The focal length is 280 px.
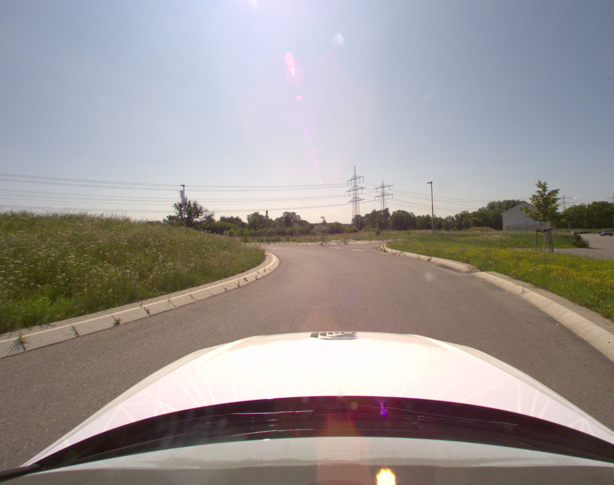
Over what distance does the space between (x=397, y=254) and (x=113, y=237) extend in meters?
12.4

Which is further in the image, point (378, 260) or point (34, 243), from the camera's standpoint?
point (378, 260)

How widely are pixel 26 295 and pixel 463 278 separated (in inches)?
385

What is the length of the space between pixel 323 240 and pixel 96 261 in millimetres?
23194

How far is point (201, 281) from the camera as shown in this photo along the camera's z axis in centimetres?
747

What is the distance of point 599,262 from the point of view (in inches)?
293

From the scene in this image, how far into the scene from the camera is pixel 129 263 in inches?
285

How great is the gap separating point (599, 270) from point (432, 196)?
26202mm

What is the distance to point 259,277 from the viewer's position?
347 inches

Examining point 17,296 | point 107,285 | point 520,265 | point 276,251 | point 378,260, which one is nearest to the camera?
point 17,296

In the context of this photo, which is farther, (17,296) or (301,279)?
(301,279)

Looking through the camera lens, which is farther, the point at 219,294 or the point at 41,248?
the point at 41,248

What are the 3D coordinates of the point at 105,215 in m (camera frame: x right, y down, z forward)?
(-8.97, -1.25, 13.57)

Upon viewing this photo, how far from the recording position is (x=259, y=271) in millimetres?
9138

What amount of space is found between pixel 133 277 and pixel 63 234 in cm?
449

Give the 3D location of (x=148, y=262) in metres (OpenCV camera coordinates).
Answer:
(-4.03, 0.49, 7.75)

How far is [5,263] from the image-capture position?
6117 millimetres

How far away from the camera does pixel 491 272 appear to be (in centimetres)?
783

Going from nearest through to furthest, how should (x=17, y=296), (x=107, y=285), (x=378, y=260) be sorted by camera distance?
(x=17, y=296) → (x=107, y=285) → (x=378, y=260)

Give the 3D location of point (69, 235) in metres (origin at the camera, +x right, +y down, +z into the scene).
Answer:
(-7.10, -0.23, 9.22)

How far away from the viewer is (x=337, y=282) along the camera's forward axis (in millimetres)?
7769

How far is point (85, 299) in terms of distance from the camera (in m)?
5.64

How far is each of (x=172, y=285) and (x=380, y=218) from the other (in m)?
44.7
